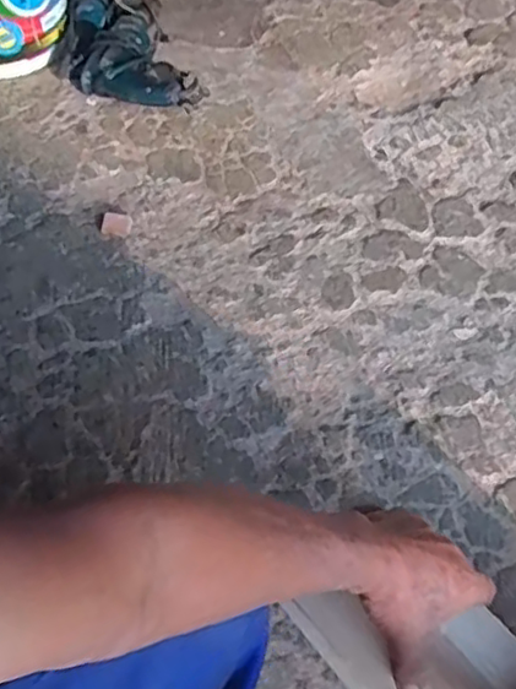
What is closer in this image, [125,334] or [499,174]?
[125,334]

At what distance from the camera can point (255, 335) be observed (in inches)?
38.91

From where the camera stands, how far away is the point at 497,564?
2.627ft

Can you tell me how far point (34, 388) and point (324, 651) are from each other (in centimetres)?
50.9

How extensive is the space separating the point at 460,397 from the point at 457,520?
0.559 ft

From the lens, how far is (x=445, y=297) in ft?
3.40

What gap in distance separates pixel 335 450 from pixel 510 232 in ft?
1.56

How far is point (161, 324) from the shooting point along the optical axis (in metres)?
1.00

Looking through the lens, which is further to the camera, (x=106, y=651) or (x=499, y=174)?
(x=499, y=174)

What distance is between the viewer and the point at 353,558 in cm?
47.9

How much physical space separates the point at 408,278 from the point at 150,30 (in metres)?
0.72

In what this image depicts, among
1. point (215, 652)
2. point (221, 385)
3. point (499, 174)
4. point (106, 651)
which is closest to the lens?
point (106, 651)

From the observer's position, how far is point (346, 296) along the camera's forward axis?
103.4cm

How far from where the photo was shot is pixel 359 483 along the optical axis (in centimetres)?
85.4

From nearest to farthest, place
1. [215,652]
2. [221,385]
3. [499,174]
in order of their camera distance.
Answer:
[215,652]
[221,385]
[499,174]

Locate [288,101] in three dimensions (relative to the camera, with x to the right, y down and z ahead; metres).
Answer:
(0.052, -0.439, 1.311)

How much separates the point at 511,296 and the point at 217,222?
1.471ft

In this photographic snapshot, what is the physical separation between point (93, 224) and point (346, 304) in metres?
0.42

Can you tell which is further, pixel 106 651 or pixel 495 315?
pixel 495 315

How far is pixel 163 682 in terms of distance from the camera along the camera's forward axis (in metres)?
0.45

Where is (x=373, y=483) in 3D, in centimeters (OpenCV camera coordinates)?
(13.3, 16.4, 85.5)

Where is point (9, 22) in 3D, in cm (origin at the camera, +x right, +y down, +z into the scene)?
(-44.5, -57.3, 125.3)

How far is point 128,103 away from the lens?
1.27m
